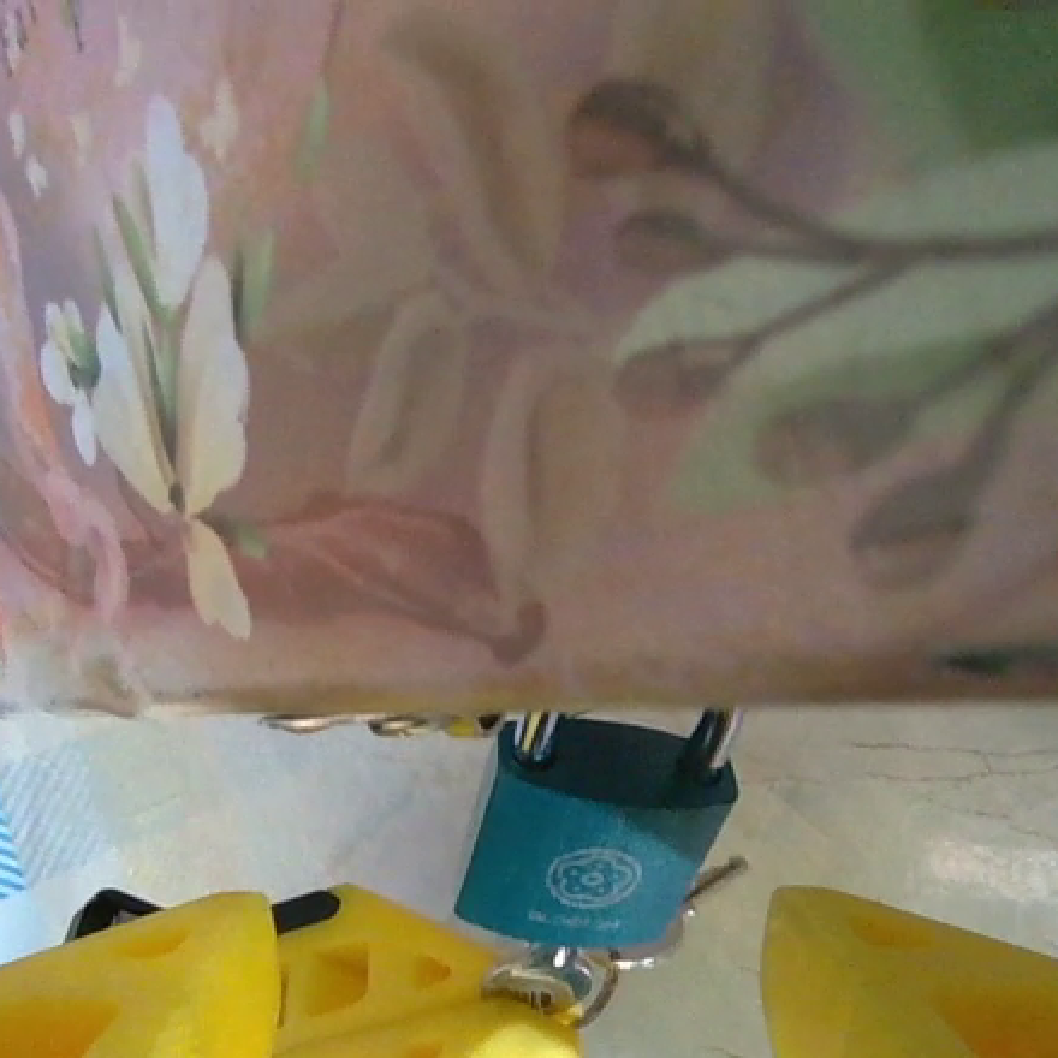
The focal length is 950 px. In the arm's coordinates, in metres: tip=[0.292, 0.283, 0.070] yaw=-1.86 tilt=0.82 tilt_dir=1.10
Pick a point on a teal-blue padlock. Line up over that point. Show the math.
Teal-blue padlock: pixel (604, 811)
Where the gripper would land: (617, 871)
Gap right in the image ≈ -0.001 m
Gap up in the image ≈ 0.008 m
Image right, in the arm's axes = (cos(yaw), sin(yaw)) = (cos(-1.86), sin(-1.86)) = (-0.285, -0.958)
Image up, in the arm's axes = (-sin(yaw), cos(yaw)) = (0.958, -0.285)
Move = gap right × image right + gap up × image up = -0.001 × (-0.285, -0.958) + 0.008 × (0.958, -0.285) = (0.008, -0.001) m
Goal = tip + move = (0.292, 0.283) + (0.008, -0.001) = (0.300, 0.282) m
Length of the move = √(0.008² + (-0.001)²) = 0.008 m
Lined up before the move (within 0.02 m)? 0.008 < 0.02, so yes
